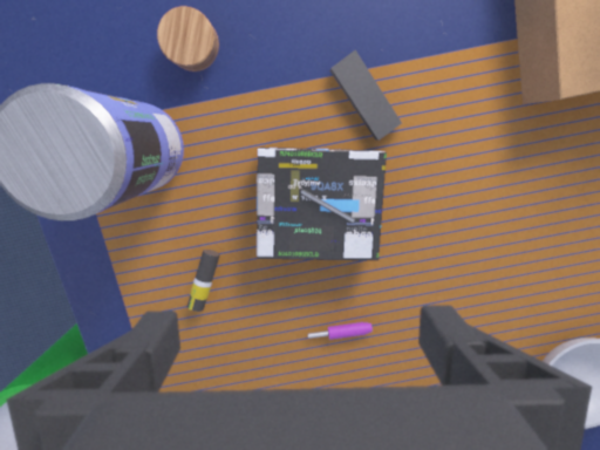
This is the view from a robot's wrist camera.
From the viewpoint of this shot, is the bowl at pixel 581,368 under 150 millimeters away? (yes/no)
Answer: no
How much distance separates the camera from the plug at pixel 345,331 (mm)? Just the number.
Answer: 341
Give me the range from the camera to pixel 1,76. Use mm. Just the number.
Answer: 299
the depth at the box at pixel 309,220 (mm)? Just the number.
Answer: 290
Report the depth value at the battery at pixel 203,280. Use mm. Just the number.
Answer: 322
Along the viewing direction, how far away is the can at pixel 82,150 (mm)? Just the number.
Answer: 193
Estimate the camera's range to the block at pixel 366,95. Use mm. Just the number.
Answer: 297
What's the range from the camera to the cylinder at pixel 188,39 (mm)? Just the number.
Answer: 276
